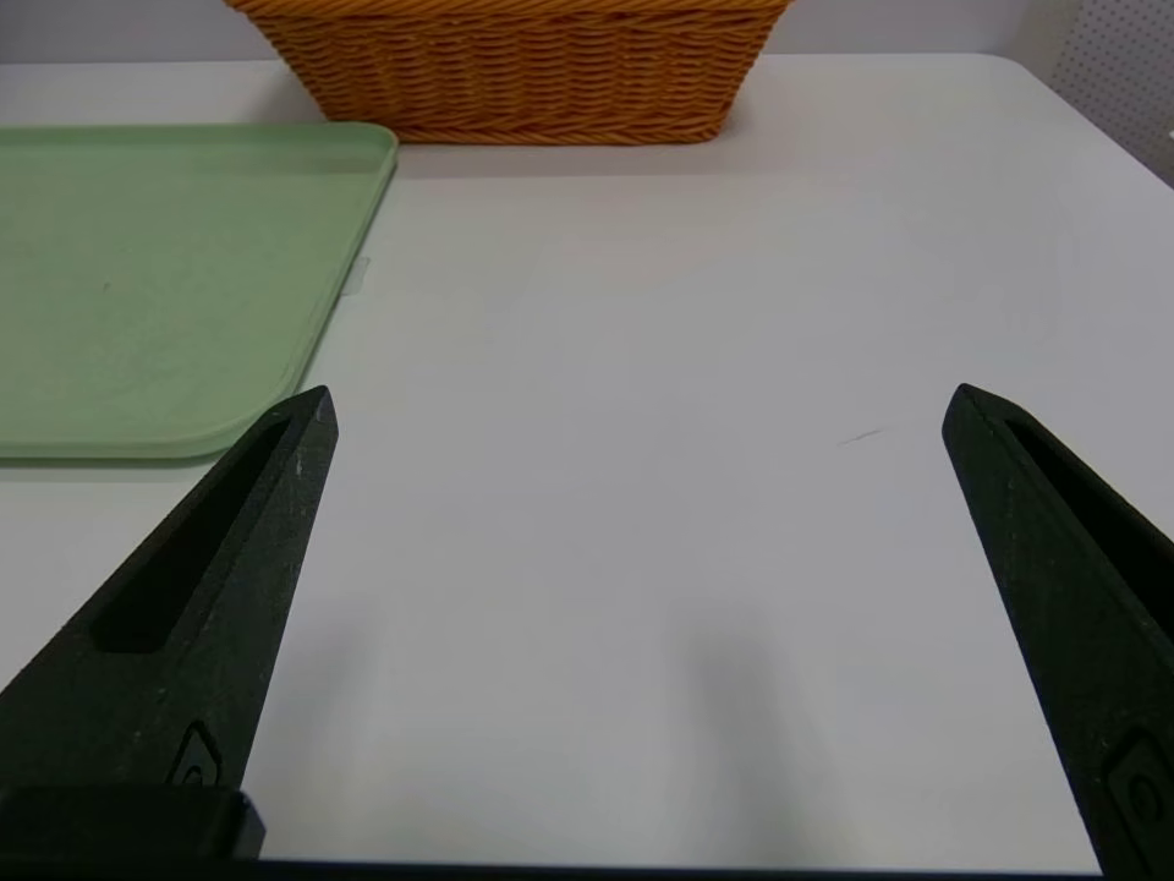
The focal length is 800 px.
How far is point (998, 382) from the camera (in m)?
0.287
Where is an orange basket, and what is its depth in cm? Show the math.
Location: (467, 71)
Opposite edges: (295, 72), (746, 72)
Size in the image = 746 − 295 = 451 px
Physical size ≈ 23.8 cm
Distance = focal length × physical size / size in the image = 800 × 23.8 / 451 = 42.2 cm
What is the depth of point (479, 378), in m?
0.292
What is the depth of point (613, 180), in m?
0.420
